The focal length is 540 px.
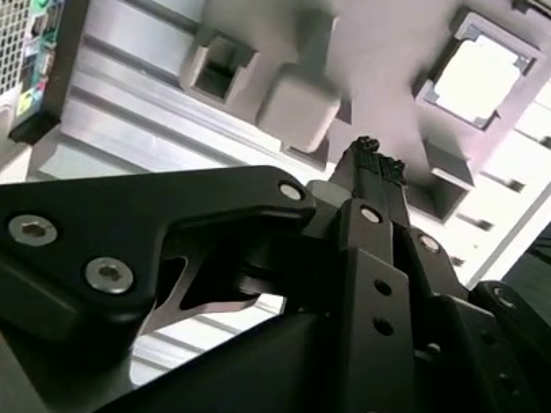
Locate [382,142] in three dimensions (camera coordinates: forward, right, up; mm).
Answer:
(377, 76, 45)

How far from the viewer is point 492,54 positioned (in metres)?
0.322

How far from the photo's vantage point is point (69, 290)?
71 millimetres

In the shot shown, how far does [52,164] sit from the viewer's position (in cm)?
42.5

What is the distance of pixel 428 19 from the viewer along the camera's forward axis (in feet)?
1.084

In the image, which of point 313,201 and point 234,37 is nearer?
point 313,201

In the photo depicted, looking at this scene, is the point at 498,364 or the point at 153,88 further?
the point at 153,88

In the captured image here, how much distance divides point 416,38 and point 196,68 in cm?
13.9

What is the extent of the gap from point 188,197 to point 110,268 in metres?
0.025

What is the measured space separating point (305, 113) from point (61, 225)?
0.155 metres

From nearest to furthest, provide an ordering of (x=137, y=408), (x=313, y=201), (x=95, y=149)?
(x=137, y=408) < (x=313, y=201) < (x=95, y=149)

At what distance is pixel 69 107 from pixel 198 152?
0.095 metres

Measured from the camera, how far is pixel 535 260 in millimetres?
1399

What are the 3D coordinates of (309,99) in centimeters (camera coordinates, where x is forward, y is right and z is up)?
(22.1, 1.4, 4.4)

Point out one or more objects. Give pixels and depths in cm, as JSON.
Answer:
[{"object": "cpu", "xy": [477, 81], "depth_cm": 33.1}]

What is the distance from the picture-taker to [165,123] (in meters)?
0.396

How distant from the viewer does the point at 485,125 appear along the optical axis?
13.76 inches

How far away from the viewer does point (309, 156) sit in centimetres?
34.8
